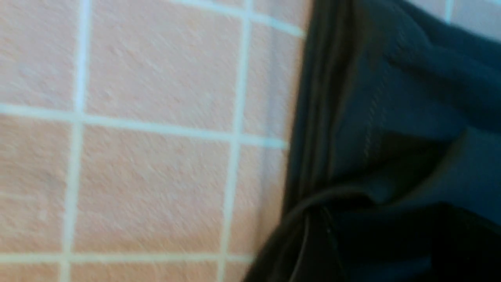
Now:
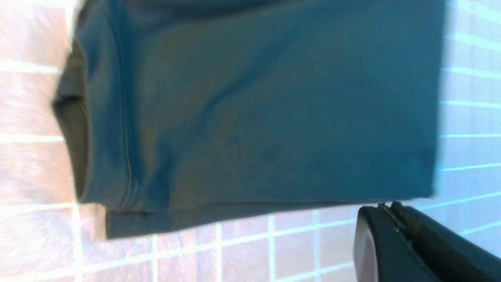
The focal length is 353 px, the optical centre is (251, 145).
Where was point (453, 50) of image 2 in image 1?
out of view
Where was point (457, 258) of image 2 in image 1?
on the gripper
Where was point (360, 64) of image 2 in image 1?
out of view
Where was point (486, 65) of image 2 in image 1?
out of view
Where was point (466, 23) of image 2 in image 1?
out of view
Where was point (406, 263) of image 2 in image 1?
on the gripper
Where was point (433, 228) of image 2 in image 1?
on the gripper
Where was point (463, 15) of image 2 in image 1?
out of view
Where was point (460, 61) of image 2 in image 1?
out of view
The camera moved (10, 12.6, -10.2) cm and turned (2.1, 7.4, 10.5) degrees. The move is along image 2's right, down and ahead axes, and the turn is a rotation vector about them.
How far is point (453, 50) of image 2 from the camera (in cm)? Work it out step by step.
Match in image 1: out of view, so can't triangulate
Estimated depth: about 45.9 cm
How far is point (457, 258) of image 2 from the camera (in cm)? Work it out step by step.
Match in image 1: it moves with the camera, so can't triangulate
Estimated depth: about 8.8 cm
